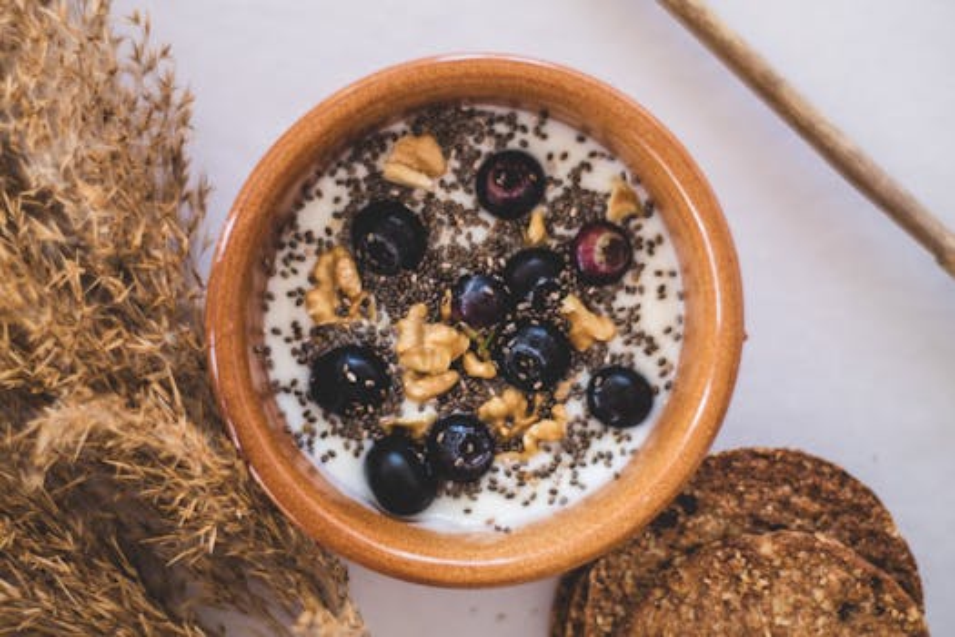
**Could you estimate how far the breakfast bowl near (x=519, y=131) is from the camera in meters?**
The breakfast bowl near (x=519, y=131) sits about 0.368m away.

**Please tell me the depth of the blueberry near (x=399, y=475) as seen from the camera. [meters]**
Estimated at 0.362m.

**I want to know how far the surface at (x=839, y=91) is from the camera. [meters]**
Estimated at 0.407m.

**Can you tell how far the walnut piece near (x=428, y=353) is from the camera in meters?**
I'd estimate 0.366m.

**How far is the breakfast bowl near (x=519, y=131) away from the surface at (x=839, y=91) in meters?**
About 0.091m apart.

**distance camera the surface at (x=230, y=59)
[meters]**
0.395m, roughly.

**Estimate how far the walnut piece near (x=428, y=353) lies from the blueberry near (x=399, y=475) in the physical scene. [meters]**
0.028m or so.

